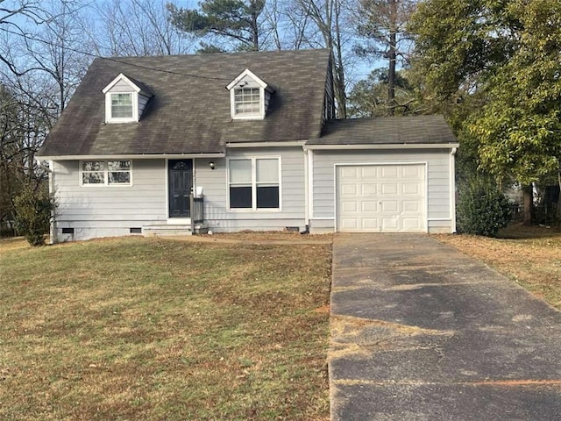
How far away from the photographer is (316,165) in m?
14.7

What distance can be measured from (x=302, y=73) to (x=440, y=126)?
517cm

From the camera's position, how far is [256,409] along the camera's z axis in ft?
11.7

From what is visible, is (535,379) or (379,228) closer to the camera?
(535,379)

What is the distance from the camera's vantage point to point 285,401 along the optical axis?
3672 millimetres

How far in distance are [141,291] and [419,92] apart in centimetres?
2028

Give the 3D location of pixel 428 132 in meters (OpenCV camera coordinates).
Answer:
(4.30, -2.26, 15.01)

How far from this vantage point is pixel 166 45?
1314 inches

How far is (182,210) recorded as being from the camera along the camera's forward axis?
52.7 ft

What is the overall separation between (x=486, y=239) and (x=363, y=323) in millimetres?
8929

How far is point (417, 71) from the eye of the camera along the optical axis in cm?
1836

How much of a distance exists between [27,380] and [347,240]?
932 cm

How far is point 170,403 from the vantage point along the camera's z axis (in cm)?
377

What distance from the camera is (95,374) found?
14.7ft

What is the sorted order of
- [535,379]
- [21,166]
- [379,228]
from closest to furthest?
[535,379] → [379,228] → [21,166]

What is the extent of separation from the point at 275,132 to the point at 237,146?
49.6 inches

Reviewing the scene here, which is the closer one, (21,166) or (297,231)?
(297,231)

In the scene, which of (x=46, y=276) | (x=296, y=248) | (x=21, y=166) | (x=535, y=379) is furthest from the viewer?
(x=21, y=166)

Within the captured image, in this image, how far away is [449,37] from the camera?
14.9 metres

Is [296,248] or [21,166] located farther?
[21,166]

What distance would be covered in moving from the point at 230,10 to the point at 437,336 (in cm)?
3126

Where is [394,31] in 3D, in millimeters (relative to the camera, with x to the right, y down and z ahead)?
(6056, -9490, 27297)

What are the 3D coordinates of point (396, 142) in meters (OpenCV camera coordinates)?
(3.21, -1.88, 14.27)
